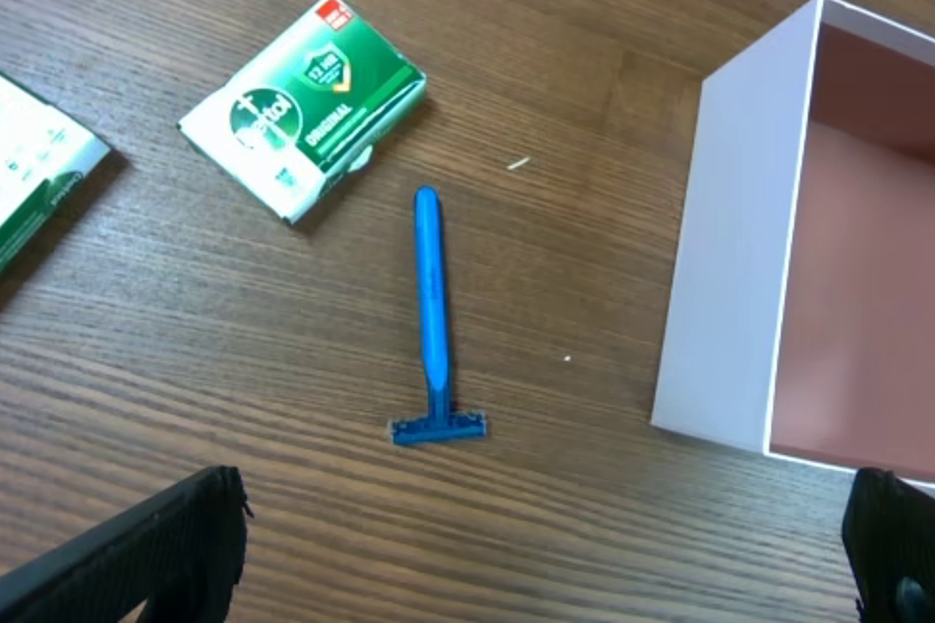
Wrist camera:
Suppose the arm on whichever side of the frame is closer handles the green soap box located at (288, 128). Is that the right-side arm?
no

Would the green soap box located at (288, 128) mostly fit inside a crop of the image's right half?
no

